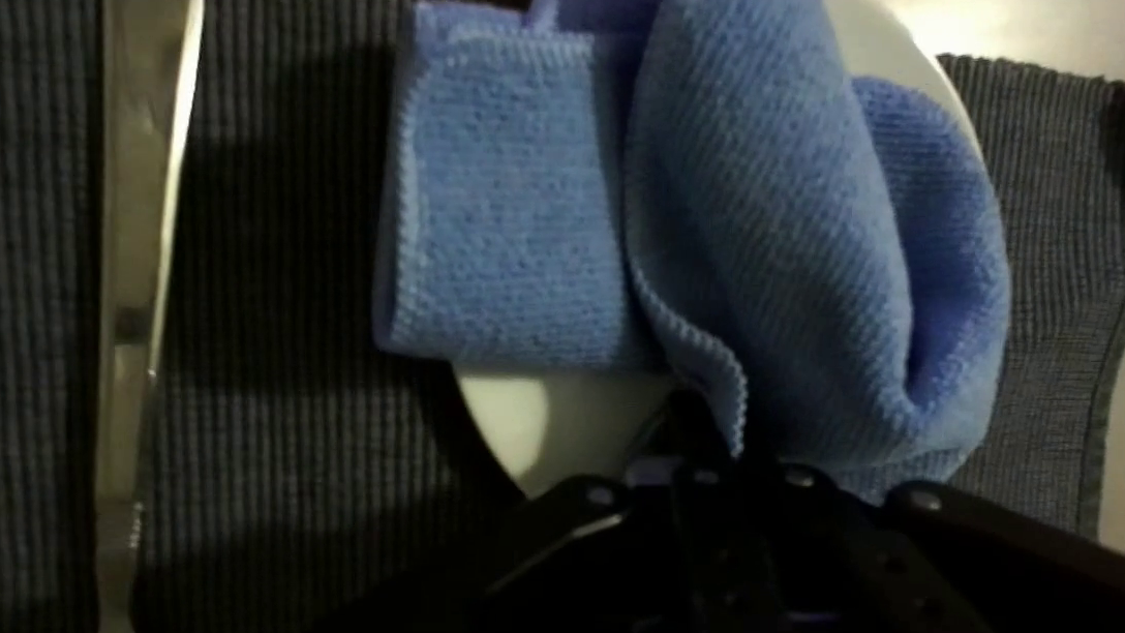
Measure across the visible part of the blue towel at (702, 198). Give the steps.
True size ≈ 12.2 cm
Edges: (394, 104), (1008, 292)
Size in pixels = √((1008 - 394)² + (292 - 104)²) = 642 px
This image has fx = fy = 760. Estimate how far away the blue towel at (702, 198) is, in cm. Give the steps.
Depth = focal length · true size / size in pixels = 760 · 12.2 / 642 = 14.4 cm
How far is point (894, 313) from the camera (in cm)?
13.3
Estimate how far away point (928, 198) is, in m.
0.151
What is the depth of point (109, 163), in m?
0.143
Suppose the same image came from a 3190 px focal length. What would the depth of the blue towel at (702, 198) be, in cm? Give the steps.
Depth = focal length · true size / size in pixels = 3190 · 12.2 / 642 = 60.6 cm
